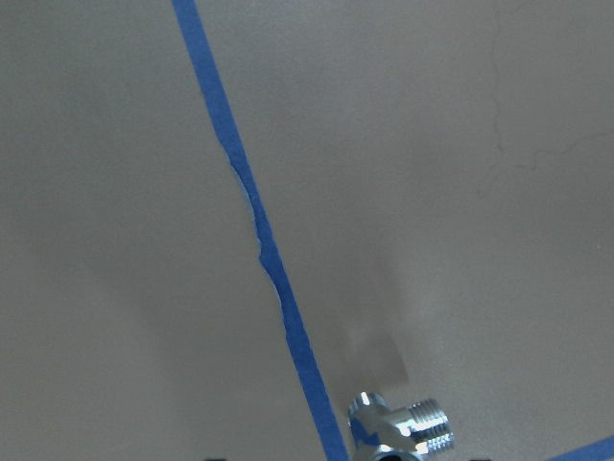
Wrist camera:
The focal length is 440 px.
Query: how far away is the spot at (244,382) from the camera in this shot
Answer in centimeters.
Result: The distance from the camera to the spot at (244,382) is 20.9 centimeters.
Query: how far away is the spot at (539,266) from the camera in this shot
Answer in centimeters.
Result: The distance from the camera to the spot at (539,266) is 21.3 centimeters.
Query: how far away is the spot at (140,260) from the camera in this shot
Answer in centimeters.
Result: The distance from the camera to the spot at (140,260) is 20.5 centimeters.
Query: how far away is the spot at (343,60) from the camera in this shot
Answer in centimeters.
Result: The distance from the camera to the spot at (343,60) is 20.6 centimeters.
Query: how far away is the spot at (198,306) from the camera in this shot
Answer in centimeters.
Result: The distance from the camera to the spot at (198,306) is 20.7 centimeters.
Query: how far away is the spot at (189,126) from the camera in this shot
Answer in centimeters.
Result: The distance from the camera to the spot at (189,126) is 20.4 centimeters.
